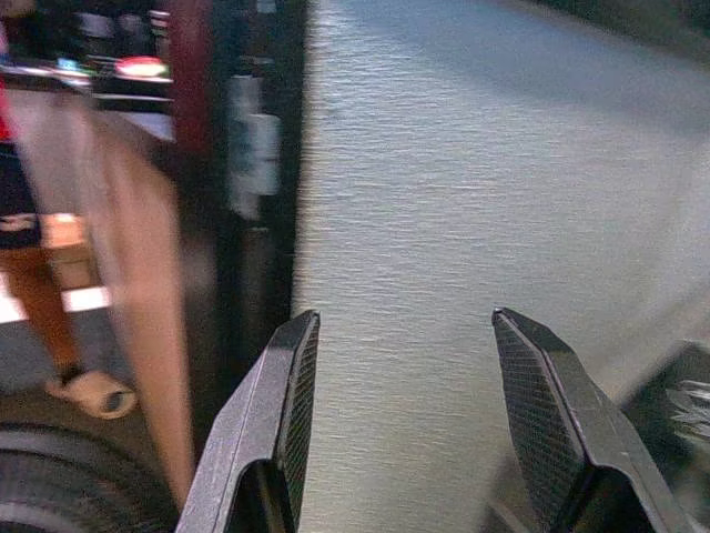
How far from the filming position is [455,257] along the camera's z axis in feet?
1.165

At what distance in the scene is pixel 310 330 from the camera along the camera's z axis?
0.314 ft

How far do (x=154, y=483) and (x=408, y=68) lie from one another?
0.449m

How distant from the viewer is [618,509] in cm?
6.6

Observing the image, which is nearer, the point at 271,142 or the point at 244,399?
the point at 244,399

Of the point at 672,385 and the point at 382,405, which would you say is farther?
the point at 382,405

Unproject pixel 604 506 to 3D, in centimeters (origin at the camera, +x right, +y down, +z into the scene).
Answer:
(3.7, 3.7, 6.8)

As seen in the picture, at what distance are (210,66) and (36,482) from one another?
0.415 metres

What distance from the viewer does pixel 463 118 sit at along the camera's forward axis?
0.301 m

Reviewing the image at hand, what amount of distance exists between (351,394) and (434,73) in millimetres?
232

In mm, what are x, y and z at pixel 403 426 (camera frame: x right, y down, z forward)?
(42, 148, 399)

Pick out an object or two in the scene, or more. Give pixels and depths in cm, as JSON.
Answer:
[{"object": "white wall panel", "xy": [466, 167], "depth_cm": 32.3}]

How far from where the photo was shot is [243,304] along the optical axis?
11.07 inches

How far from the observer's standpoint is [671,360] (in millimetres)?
225

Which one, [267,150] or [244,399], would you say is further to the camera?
[267,150]

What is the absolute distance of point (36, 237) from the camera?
1030 mm

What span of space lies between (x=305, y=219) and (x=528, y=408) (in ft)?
0.632

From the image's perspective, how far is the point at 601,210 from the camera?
0.486m
